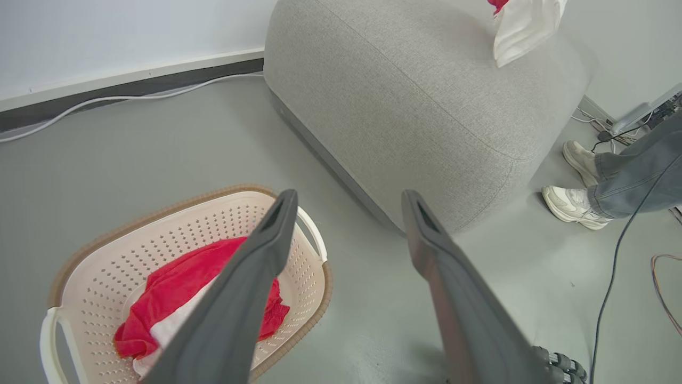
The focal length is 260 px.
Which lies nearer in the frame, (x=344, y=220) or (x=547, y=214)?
(x=344, y=220)

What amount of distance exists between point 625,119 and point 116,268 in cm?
172.2

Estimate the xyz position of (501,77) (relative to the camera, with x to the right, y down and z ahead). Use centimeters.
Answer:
(23.6, -15.9, 37.8)

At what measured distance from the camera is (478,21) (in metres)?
0.494

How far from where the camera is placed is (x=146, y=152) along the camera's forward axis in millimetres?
476

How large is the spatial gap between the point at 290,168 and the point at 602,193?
0.822 m

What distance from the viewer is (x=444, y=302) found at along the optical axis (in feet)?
0.231

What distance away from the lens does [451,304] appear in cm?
6.7

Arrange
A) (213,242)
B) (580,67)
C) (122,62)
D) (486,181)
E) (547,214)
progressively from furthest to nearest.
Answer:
(547,214) > (580,67) > (122,62) > (213,242) > (486,181)

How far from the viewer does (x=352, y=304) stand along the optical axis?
44.9 cm

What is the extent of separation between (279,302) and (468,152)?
34.7 centimetres

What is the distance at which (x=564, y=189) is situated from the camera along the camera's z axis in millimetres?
732

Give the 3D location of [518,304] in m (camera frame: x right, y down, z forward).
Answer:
(0.376, 0.253, 0.541)

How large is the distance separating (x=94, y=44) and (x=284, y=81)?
1.075 ft

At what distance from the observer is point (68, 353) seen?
0.225m

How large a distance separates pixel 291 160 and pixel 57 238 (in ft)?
1.297

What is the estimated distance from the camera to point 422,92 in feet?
1.133

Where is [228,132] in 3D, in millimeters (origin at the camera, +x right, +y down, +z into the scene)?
(-242, -113, 563)

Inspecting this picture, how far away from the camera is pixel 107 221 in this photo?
0.394 meters

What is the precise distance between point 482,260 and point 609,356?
13.93 inches

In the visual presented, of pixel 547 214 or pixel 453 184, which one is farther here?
pixel 547 214

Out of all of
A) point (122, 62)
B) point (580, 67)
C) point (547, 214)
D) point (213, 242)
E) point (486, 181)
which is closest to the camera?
point (486, 181)

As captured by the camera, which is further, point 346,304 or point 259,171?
point 259,171
